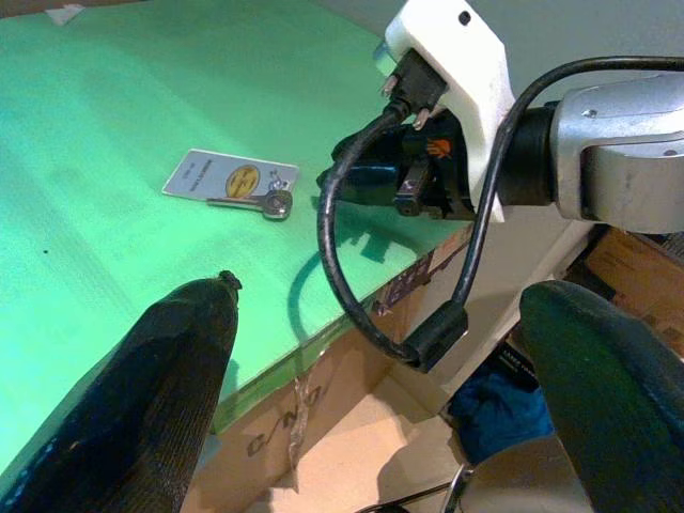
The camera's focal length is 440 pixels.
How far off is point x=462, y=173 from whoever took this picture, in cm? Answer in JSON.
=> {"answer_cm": 21.7}
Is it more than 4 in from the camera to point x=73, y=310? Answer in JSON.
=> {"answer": true}
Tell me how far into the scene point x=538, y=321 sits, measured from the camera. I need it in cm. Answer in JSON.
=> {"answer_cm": 9.5}
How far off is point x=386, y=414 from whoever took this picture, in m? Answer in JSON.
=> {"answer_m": 0.849}
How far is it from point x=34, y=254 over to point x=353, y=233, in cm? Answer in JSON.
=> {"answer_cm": 19.2}
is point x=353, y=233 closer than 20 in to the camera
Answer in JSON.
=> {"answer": true}
